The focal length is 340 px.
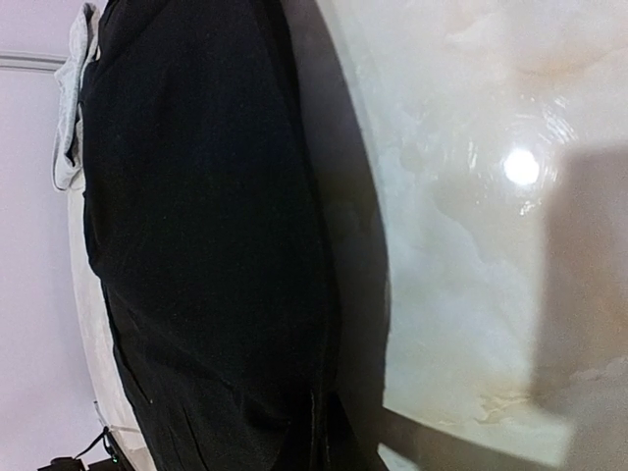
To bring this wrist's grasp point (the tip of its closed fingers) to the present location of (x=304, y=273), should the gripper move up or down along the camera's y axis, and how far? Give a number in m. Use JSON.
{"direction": "up", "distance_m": 0.042}

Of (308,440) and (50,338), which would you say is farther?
(50,338)

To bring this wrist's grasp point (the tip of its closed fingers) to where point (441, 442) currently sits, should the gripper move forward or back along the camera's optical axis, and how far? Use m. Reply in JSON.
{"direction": "back", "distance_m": 0.022}

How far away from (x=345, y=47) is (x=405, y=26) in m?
0.019

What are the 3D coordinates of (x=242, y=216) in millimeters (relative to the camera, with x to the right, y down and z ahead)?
(-23, -6, 106)

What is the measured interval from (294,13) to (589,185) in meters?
0.101

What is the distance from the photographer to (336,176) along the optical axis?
0.090m

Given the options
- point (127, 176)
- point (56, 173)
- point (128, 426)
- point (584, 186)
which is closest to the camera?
point (584, 186)

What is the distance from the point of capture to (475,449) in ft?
0.211

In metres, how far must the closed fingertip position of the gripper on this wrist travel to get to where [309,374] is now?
0.012

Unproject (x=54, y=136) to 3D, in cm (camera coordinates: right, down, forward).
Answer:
(-53.2, -19.8, 51.8)

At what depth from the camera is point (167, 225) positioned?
132mm

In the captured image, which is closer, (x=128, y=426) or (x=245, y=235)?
(x=245, y=235)

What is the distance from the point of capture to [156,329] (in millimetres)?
148

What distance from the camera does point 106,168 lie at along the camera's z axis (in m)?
0.168

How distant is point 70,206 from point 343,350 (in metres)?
0.596

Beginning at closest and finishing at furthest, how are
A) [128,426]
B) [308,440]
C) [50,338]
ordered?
[308,440]
[128,426]
[50,338]

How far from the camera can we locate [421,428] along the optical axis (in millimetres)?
75

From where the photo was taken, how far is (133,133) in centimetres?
14.8

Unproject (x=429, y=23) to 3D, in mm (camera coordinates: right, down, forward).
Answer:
(28, -52, 68)

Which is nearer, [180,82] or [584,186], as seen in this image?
[584,186]

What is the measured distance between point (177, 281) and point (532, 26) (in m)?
0.144

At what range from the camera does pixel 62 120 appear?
432 mm

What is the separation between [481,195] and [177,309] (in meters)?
0.121

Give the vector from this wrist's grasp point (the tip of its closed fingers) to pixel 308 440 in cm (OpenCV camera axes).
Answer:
(-0.3, -0.4, -2.4)

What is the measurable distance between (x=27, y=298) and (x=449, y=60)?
714 millimetres

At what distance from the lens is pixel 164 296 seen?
0.135 m
